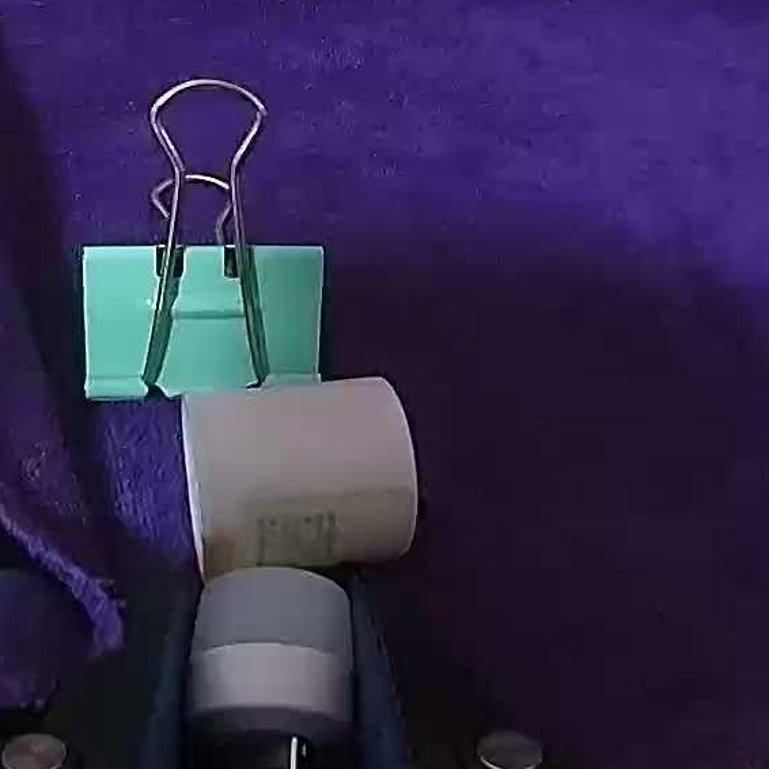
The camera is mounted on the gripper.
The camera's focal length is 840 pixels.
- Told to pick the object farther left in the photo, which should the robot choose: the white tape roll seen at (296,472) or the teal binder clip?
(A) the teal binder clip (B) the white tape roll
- A
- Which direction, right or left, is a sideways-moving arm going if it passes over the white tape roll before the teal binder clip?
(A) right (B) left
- B
